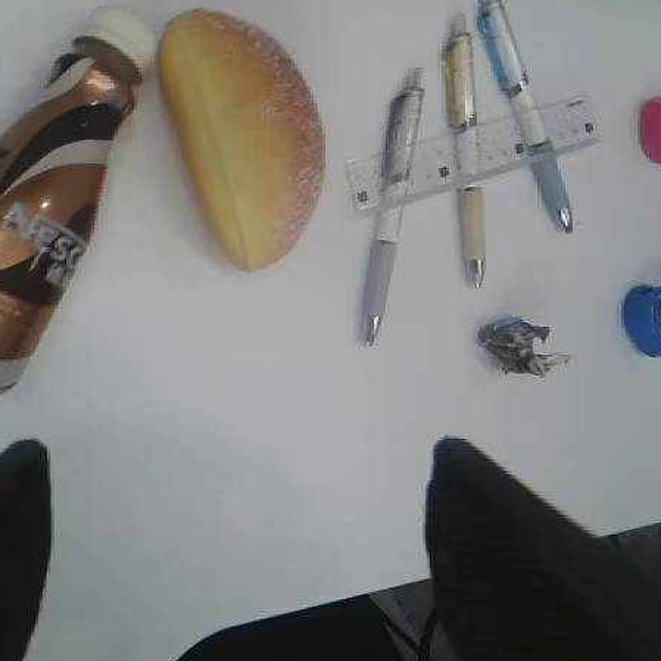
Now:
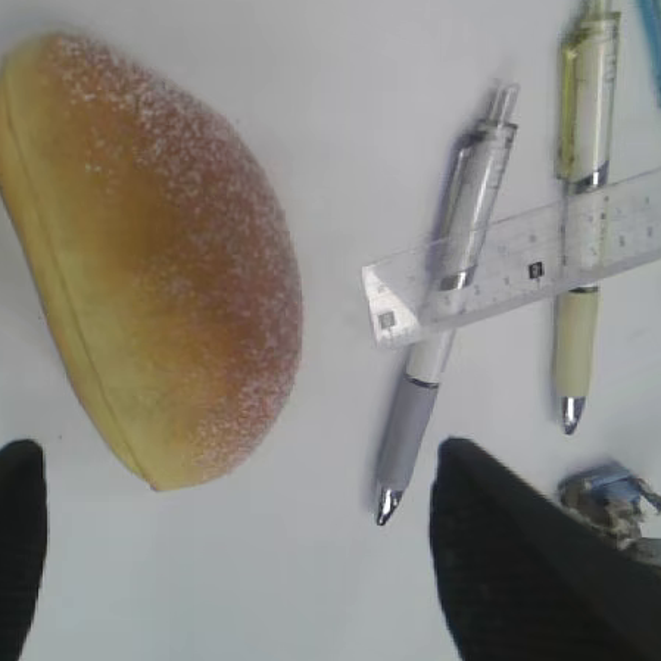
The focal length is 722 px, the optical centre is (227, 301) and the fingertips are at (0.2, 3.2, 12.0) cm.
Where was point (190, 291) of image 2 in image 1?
[275, 112]
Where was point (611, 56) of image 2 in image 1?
[469, 55]
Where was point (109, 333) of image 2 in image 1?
[232, 140]
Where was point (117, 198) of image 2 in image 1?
[238, 68]
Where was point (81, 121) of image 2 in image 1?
[219, 36]
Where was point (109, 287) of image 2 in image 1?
[233, 114]
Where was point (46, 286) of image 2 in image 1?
[193, 128]
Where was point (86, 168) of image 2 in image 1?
[222, 56]
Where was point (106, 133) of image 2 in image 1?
[232, 40]
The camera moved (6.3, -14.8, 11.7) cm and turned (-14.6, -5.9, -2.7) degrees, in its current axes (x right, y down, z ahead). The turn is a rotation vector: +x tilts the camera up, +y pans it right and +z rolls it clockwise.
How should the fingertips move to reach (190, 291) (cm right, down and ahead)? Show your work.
In image 1: (275, 112)
Lens distortion: small
Corrected for the turn = (275, 112) rotated by (14.6, 5.9, 2.7) degrees = (375, -103)
Parallax in y = -103 - 291 = -394 px
Pixels from centre = -103 - 301 = -404 px
Depth = (focal length · move down - pixels from centre · move ahead) / parallax = (722 · (-14.8) - (-404) · 11.7) / (-394) = (-10685.6 - (-4726.8)) / (-394) = -5958.8 / (-394) = 15.1 cm
Right of the camera = (x - centre x) · depth / focal length = (190 - 227) · 15.1 / 722 = -0.8 cm
Down from the camera = (y - centre y) · depth / focal length = (291 - 301) · 15.1 / 722 = -0.2 cm
From the fingertips = (right, down, depth) - fingertips = (-0.8, -0.2, 15.1) - (0.2, 3.2, 12.0) = (-1.0, -3.4, 3.1) cm
Is that point where the fingertips would close? no
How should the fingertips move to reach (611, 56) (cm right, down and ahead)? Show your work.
In image 1: (469, 55)
Lens distortion: small
Corrected for the turn = (469, 55) rotated by (14.6, 5.9, 2.7) degrees = (614, -177)
Parallax in y = -177 - 56 = -233 px
Pixels from centre = -177 - 301 = -478 px
Depth = (focal length · move down - pixels from centre · move ahead) / parallax = (722 · (-14.8) - (-478) · 11.7) / (-233) = (-10685.6 - (-5592.6)) / (-233) = -5093 / (-233) = 21.9 cm
Right of the camera ≈ 11.5 cm
Down from the camera ≈ -7.3 cm
From the fingertips = (right, down, depth) - fingertips = (11.5, -7.3, 21.9) - (0.2, 3.2, 12.0) = (11.3, -10.5, 9.9) cm
Is that point where the fingertips would close? no
